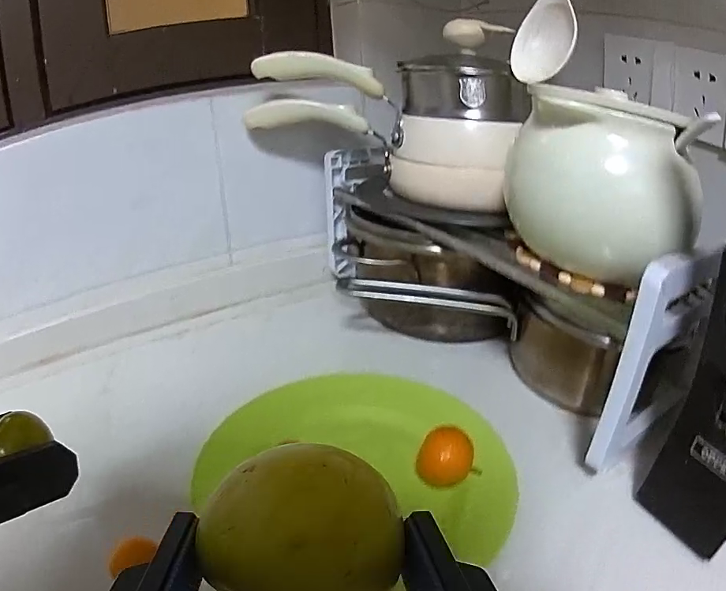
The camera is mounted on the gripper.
<question>From the camera's point of view, which is nearer: pixel (336, 129) or pixel (611, 451)?</question>
<answer>pixel (611, 451)</answer>
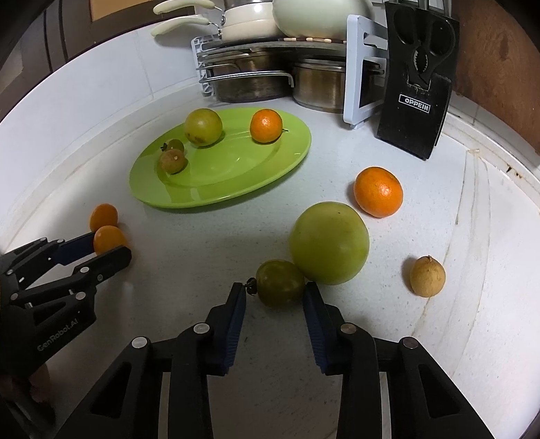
<question>From the camera's point of view, which is nearer: pixel (144, 139) or pixel (383, 125)?</question>
<answer>pixel (383, 125)</answer>
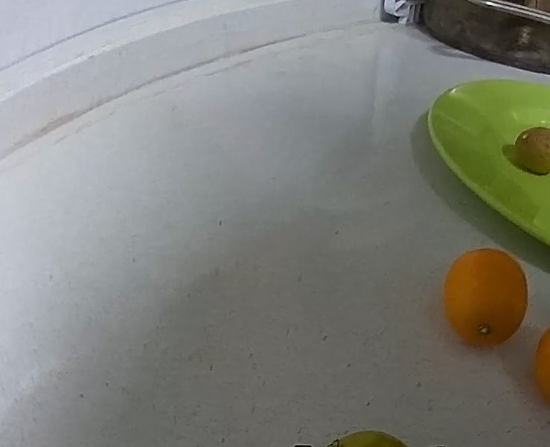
<question>From the camera's point of view, which is nearer: pixel (100, 346) or pixel (524, 107)?</question>
<answer>pixel (100, 346)</answer>
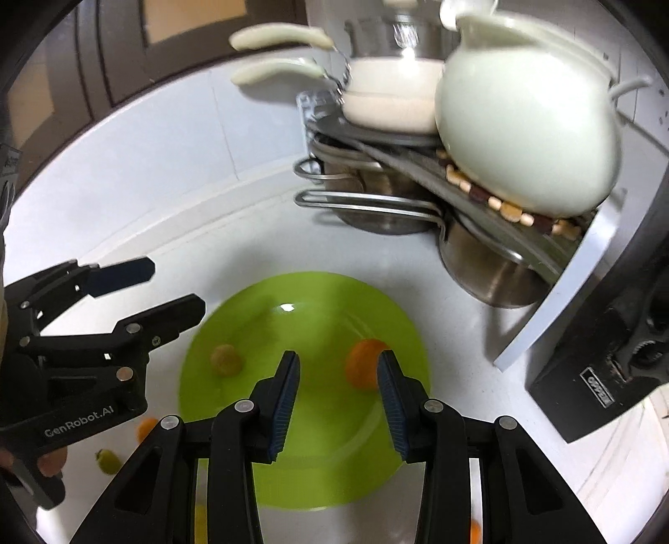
<question>From the camera's point of view, which is nearer: pixel (328, 462) or pixel (381, 239)?</question>
<answer>pixel (328, 462)</answer>
